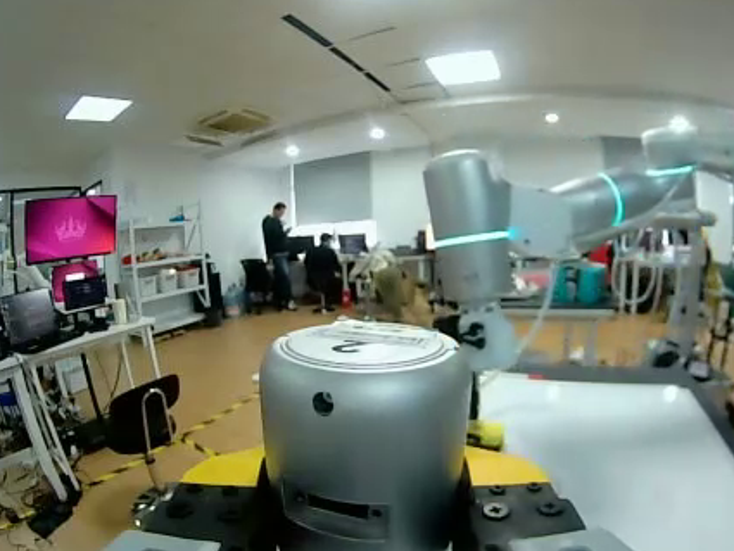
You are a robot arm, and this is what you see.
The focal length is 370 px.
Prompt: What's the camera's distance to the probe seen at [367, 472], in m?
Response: Depth: 0.068m.

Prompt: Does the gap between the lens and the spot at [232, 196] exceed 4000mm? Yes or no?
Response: Yes

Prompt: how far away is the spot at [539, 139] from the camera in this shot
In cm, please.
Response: Roughly 442.0cm from the viewpoint.

